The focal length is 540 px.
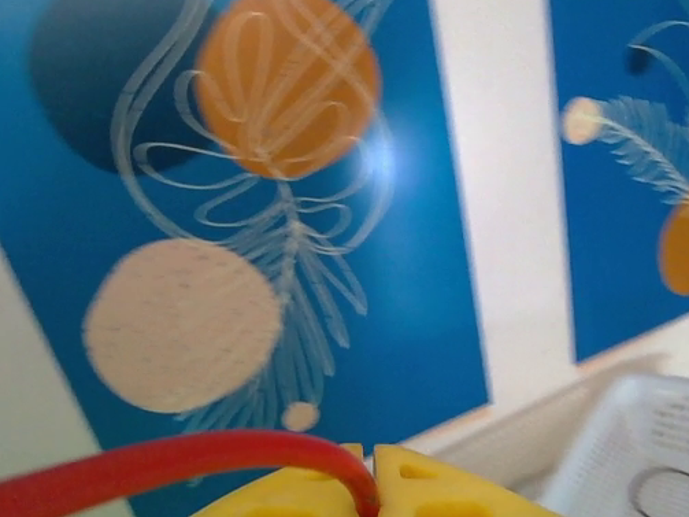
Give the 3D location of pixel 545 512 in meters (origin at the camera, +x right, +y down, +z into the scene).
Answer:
(0.025, 0.032, 0.066)

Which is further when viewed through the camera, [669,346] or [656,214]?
[669,346]

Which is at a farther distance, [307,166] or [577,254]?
[577,254]

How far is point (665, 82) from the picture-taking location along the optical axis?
0.61 m

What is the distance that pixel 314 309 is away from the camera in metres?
0.54

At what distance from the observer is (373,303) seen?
0.56m

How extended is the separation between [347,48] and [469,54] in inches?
4.93

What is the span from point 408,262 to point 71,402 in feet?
1.14

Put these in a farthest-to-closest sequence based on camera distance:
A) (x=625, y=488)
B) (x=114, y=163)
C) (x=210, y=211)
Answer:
(x=625, y=488) → (x=210, y=211) → (x=114, y=163)

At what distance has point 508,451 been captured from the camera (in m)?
0.69

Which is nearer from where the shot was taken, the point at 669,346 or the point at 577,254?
the point at 577,254

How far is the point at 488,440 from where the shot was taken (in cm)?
66.9

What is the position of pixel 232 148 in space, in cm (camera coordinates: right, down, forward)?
(-9.8, -9.6, 47.8)

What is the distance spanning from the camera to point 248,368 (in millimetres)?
537

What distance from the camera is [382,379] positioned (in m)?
0.59

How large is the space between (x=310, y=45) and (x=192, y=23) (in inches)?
3.90

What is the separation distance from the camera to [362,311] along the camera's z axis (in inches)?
22.11

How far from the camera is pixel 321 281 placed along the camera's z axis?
0.54 meters

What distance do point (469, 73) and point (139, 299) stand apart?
37.9 centimetres

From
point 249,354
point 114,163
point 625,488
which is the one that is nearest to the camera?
point 114,163

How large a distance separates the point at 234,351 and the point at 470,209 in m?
0.28

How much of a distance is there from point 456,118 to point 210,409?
37.9 cm

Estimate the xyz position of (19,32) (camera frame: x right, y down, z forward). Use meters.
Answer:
(-0.240, -0.167, 0.408)
